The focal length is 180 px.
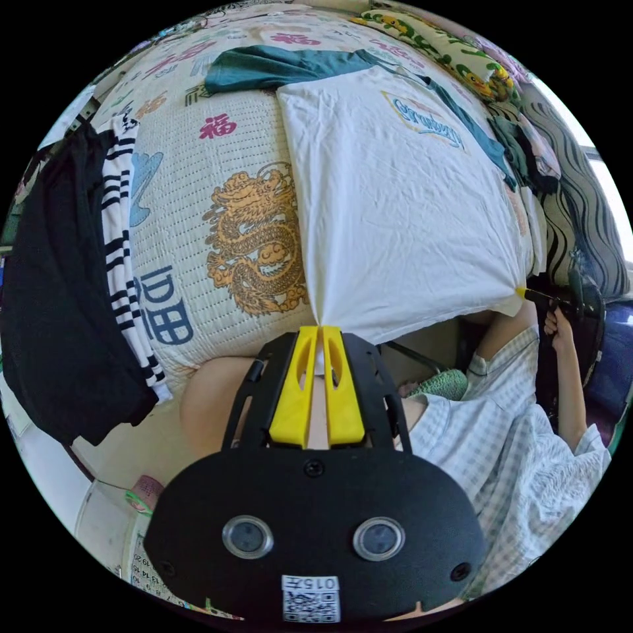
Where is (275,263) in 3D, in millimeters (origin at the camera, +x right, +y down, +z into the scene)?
(-59, -76, 227)

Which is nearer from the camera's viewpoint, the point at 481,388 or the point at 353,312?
the point at 353,312

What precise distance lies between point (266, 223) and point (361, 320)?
0.189 m

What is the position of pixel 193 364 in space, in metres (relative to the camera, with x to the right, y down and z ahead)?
(-0.188, 0.061, 0.231)

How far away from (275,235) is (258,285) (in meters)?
0.069

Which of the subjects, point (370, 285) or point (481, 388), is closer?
point (370, 285)

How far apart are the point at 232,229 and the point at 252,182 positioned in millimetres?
74

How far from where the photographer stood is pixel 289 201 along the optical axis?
216 millimetres

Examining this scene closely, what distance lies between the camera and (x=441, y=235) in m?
0.269

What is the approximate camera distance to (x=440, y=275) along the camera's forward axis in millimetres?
289

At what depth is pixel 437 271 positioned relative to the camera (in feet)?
0.932

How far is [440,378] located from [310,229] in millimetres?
388

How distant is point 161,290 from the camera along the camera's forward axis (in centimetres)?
18.7

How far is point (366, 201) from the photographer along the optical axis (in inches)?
9.11

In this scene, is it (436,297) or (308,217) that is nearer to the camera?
(308,217)

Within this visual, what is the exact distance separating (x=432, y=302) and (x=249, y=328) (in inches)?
12.14

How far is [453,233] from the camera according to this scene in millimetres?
275

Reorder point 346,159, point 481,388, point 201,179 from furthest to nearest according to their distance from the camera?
point 481,388 > point 346,159 > point 201,179

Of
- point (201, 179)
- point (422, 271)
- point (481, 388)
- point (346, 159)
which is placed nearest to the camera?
point (201, 179)

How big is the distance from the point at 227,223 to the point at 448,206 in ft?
1.256

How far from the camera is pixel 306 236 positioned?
0.211m

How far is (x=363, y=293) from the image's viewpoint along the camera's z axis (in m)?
0.261

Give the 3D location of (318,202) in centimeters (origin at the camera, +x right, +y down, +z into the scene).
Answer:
(-0.3, -15.7, 21.3)
